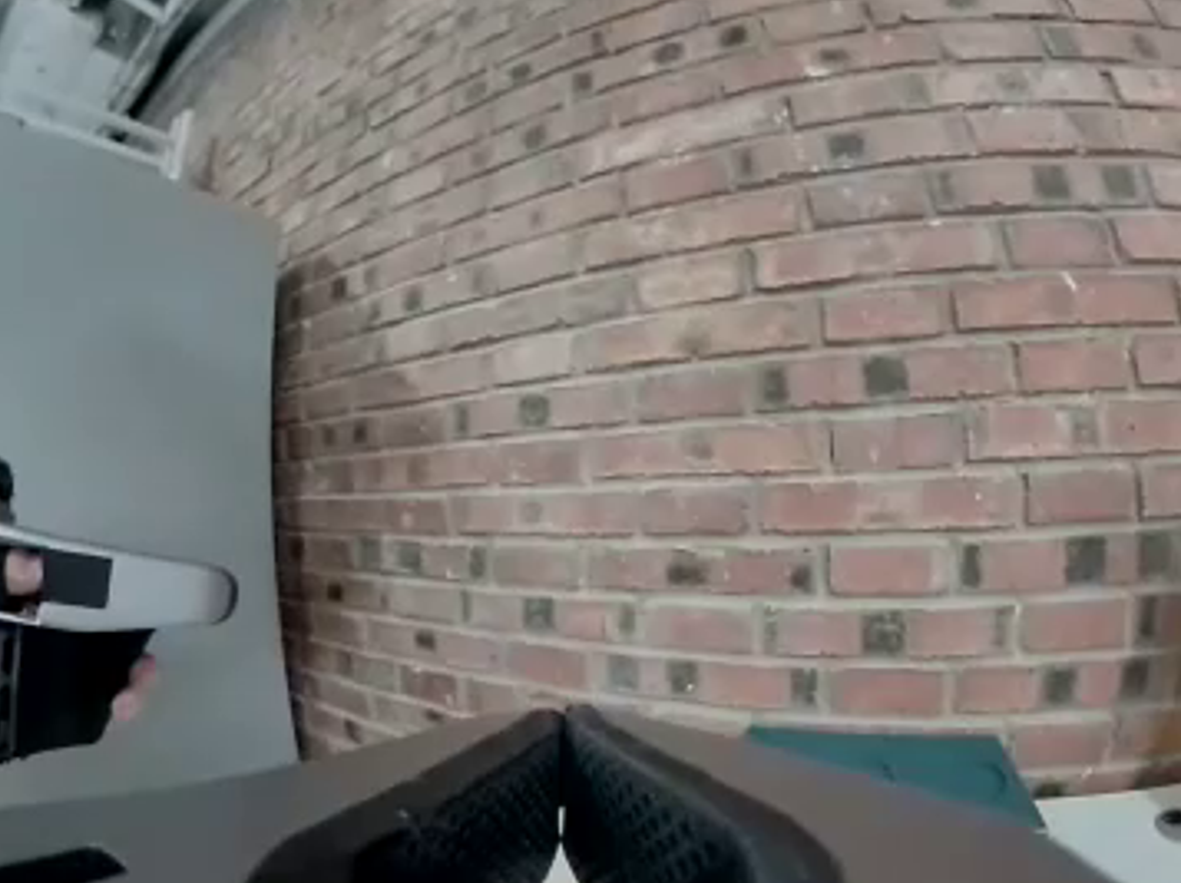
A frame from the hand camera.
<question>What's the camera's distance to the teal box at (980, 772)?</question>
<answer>About 0.309 m.</answer>
